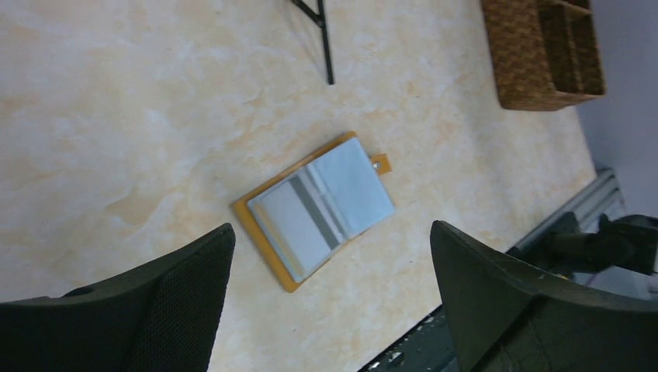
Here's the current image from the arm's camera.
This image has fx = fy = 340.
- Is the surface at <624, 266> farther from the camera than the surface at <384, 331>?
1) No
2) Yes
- 2
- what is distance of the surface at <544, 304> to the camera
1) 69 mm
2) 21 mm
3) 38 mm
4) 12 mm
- 1
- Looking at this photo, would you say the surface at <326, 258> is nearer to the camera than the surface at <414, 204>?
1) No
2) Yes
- 2
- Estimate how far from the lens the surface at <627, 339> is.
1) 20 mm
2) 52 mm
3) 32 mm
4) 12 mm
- 2
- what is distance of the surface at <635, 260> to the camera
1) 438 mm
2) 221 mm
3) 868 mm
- 1
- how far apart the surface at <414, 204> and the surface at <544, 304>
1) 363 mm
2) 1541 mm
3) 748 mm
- 1
